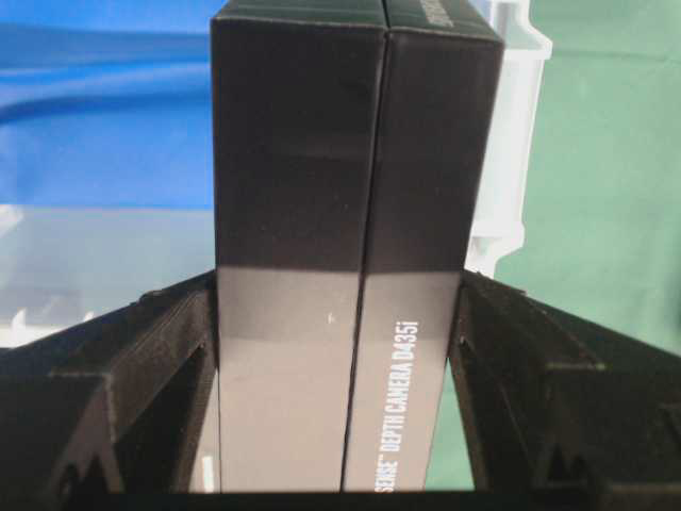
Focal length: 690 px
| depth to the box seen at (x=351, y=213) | 13.6 cm |
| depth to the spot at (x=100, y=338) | 10.5 cm |
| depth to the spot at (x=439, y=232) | 13.9 cm |
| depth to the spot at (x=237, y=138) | 12.8 cm |
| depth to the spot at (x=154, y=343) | 10.6 cm |
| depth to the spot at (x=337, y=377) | 15.5 cm |
